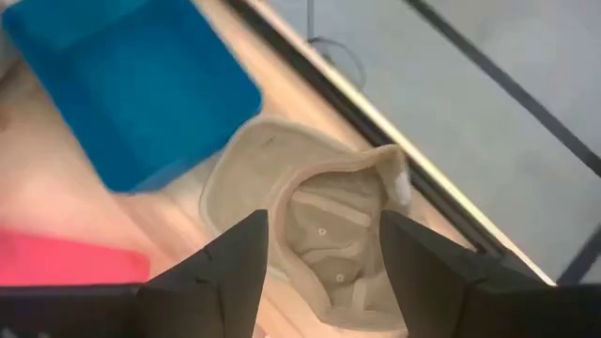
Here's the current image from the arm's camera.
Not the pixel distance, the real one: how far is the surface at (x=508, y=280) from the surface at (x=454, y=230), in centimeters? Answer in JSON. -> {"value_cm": 35.5}
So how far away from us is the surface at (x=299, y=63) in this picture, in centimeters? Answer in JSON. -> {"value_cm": 40.7}
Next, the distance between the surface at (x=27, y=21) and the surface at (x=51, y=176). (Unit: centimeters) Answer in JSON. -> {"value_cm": 17.5}
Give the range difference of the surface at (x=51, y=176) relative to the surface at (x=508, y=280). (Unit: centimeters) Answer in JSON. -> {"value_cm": 29.5}
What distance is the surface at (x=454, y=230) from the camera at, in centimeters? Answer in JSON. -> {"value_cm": 37.8}
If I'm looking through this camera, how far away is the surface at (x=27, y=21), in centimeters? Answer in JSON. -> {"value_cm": 33.7}
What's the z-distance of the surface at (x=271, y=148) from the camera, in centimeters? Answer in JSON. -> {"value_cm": 36.0}
